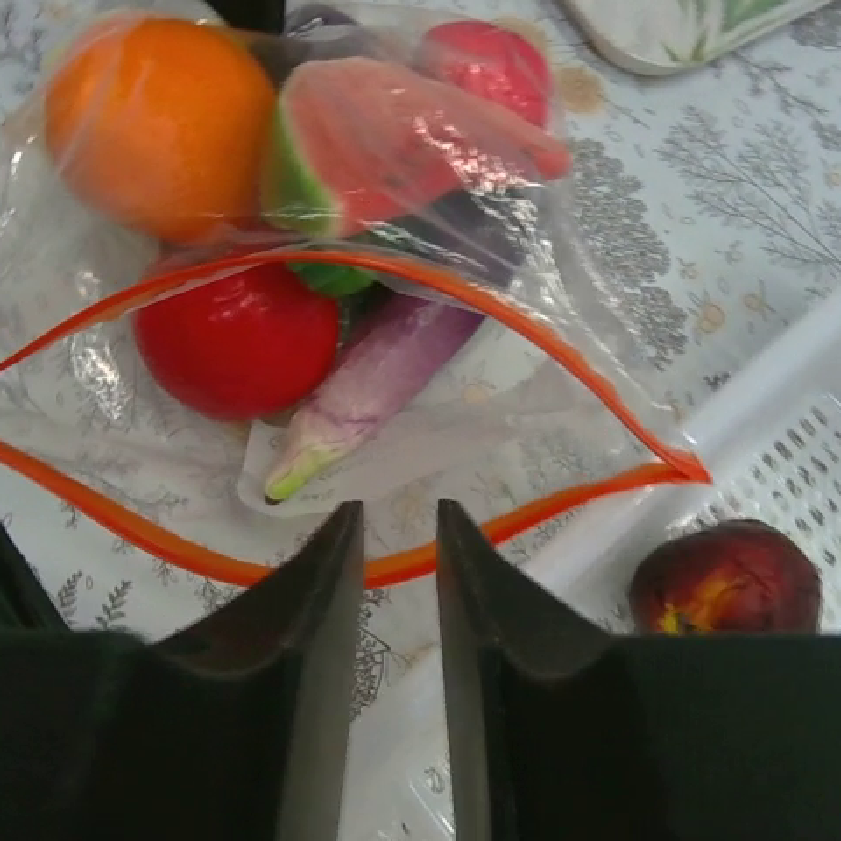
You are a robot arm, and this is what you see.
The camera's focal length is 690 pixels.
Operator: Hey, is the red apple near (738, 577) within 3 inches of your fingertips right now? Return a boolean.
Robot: False
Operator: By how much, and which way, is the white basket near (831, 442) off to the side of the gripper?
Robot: Right by 8.1 inches
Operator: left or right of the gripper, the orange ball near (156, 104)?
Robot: Left
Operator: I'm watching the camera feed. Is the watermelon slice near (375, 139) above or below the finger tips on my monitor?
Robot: Above
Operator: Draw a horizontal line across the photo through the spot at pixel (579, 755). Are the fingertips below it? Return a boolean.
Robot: False
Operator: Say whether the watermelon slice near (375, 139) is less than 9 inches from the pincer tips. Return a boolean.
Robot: True
